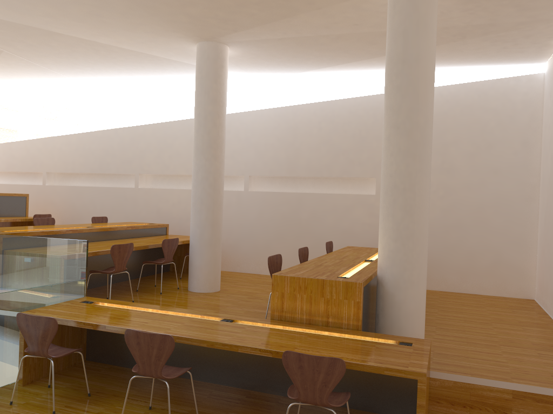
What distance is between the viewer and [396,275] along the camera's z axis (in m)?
4.08

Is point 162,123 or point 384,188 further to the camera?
point 162,123

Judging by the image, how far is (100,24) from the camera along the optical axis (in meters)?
5.97

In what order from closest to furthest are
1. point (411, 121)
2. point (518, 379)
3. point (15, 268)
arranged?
point (518, 379) → point (411, 121) → point (15, 268)

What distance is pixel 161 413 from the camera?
3.52 m

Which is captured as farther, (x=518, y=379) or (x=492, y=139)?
(x=492, y=139)

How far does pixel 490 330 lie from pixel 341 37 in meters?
3.68

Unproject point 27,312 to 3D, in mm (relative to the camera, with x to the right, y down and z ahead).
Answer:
(-2042, 867, 3933)

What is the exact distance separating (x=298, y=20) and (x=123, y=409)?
4.16m

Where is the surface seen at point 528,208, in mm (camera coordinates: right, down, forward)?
(3490, 26, 6620)

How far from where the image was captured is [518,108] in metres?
6.67

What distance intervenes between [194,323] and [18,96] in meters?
8.41

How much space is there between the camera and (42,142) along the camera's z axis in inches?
377

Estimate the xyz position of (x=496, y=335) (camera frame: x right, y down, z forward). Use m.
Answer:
(2.12, 1.24, 4.63)

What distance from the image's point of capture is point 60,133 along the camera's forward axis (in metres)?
9.58

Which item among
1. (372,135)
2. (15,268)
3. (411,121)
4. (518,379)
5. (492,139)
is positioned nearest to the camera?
(518,379)

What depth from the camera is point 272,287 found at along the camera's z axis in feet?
13.1

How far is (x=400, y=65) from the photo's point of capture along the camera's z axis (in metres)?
4.08

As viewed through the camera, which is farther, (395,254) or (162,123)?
(162,123)

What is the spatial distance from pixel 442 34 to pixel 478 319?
127 inches

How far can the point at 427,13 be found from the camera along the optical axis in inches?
159

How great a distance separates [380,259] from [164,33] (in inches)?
157

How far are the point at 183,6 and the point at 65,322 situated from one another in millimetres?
3403
